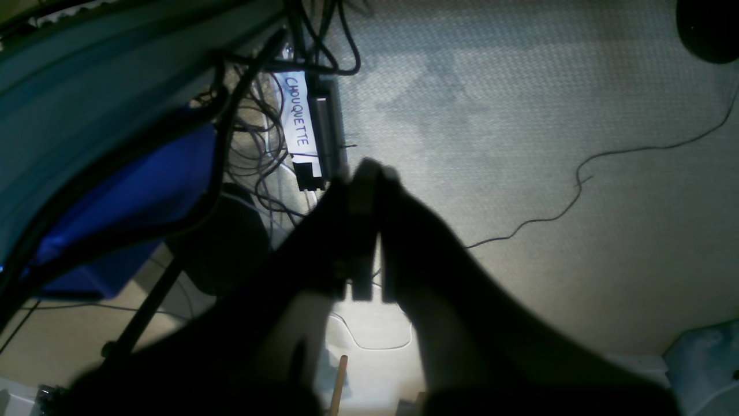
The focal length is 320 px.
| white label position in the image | (299, 118) |
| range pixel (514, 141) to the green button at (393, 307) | Not in view. |
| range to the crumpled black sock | Not in this picture. |
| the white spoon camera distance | Not in frame. |
